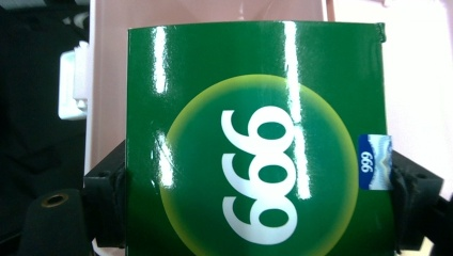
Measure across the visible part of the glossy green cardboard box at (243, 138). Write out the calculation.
Real size ≈ 6.7 cm
Edges: (126, 138), (358, 138)
Size in pixels = 358 − 126 = 232 px
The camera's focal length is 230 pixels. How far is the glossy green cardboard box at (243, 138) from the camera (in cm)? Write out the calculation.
Depth = focal length × real size ÷ size in pixels = 230 × 6.7 ÷ 232 = 6.6 cm
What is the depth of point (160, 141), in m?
0.066
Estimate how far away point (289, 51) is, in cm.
6.6
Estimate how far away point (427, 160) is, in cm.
31.4
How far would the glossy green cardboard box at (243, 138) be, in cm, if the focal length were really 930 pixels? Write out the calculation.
Depth = focal length × real size ÷ size in pixels = 930 × 6.7 ÷ 232 = 26.9 cm
